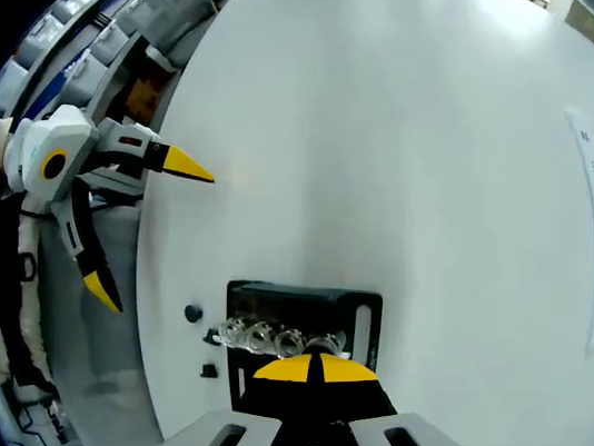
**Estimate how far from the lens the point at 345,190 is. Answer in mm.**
193 millimetres

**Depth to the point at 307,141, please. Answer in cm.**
21.3 centimetres

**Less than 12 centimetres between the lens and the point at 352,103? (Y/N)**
N

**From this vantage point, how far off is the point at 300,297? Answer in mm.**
145 millimetres

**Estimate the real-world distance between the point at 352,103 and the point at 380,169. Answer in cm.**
7.6 centimetres

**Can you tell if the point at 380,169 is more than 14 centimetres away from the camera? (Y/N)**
Y

